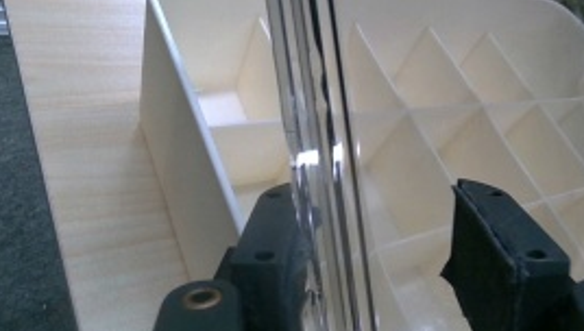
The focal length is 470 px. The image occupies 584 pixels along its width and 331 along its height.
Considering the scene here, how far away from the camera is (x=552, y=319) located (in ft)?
0.23

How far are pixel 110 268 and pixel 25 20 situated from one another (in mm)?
137

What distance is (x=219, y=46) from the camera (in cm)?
23.5

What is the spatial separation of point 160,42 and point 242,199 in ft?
0.28

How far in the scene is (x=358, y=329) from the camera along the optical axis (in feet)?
0.27

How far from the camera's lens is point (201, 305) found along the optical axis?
69mm

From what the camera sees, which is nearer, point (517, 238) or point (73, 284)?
point (517, 238)

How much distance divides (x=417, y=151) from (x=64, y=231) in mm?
157

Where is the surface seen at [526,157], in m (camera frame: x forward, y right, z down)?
(0.293, 0.152, -0.005)

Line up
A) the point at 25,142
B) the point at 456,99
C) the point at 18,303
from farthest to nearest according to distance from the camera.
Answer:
the point at 25,142 > the point at 18,303 > the point at 456,99

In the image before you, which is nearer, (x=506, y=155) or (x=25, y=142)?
(x=506, y=155)

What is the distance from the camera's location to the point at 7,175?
86.6cm

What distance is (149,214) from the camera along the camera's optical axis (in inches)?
8.18

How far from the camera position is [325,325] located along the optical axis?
8.3 centimetres

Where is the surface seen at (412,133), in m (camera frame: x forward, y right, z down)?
(0.228, 0.059, -0.015)

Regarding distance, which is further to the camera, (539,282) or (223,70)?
(223,70)

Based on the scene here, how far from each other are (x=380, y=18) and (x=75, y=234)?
18.7cm

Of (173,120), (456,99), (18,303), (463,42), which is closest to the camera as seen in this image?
(173,120)

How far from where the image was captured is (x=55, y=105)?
0.22 metres

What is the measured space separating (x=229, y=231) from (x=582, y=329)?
82 mm

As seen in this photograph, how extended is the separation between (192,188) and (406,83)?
180mm

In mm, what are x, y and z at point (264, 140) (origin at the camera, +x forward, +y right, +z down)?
(203, -11, -10)

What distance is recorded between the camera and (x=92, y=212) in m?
0.20
